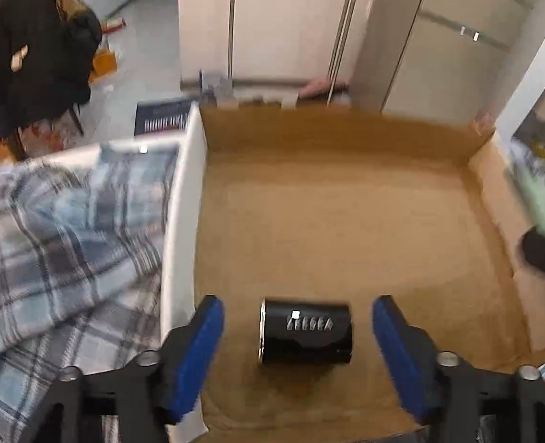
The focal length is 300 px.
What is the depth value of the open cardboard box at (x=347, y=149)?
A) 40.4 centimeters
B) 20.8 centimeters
B
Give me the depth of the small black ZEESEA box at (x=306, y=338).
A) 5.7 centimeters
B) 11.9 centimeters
B
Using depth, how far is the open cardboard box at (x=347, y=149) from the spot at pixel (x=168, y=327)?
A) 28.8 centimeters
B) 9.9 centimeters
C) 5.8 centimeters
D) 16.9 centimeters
D
